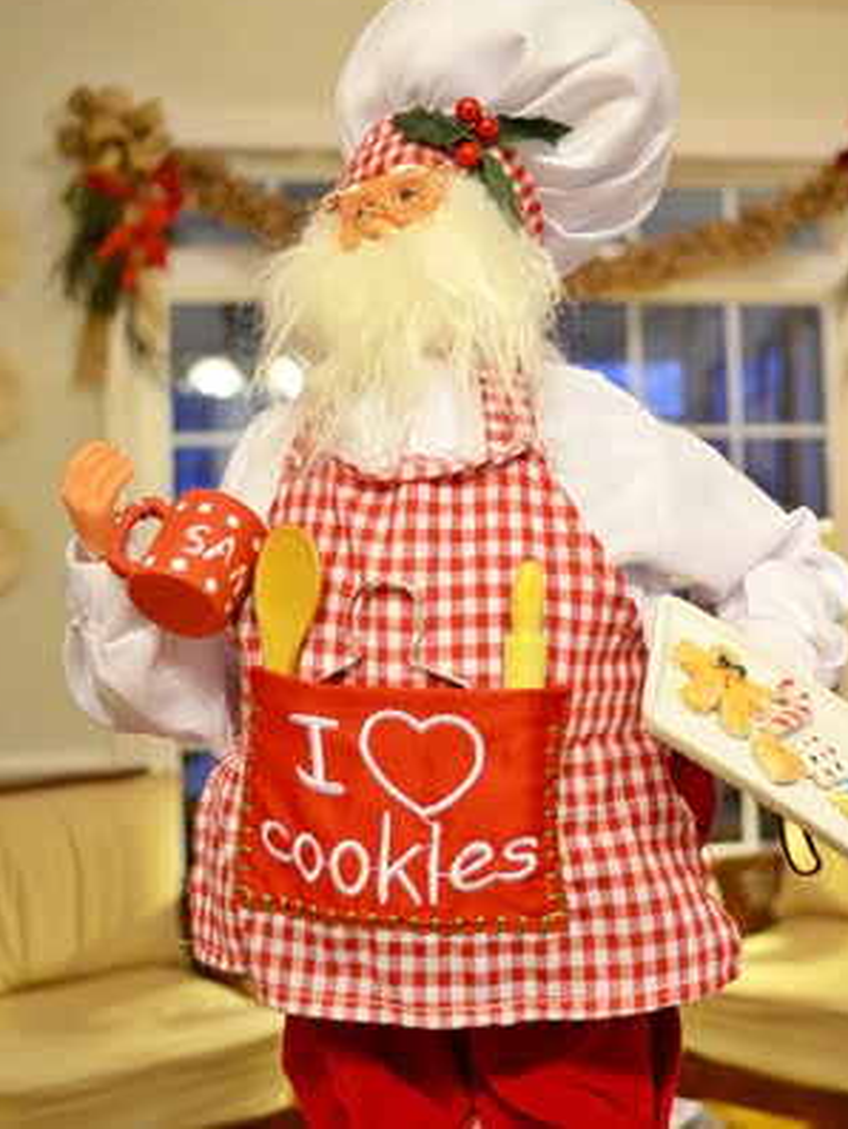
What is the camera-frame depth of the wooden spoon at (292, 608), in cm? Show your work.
Edges: (299, 526), (270, 671)
Actual span across the view ≈ 10.9 cm
Apparent span = √((299 - 270)² + (671 - 526)²) = 148 px
Focal length ≈ 1650 px
Distance = focal length · actual span / apparent span = 1650 · 10.9 / 148 = 121.5 cm
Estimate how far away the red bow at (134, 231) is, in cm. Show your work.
Edges: (180, 171), (114, 281)
Actual span across the view ≈ 28.8 cm
Apparent span = √((180 - 114)² + (281 - 171)²) = 128 px
Distance = focal length · actual span / apparent span = 1650 · 28.8 / 128 = 371.2 cm
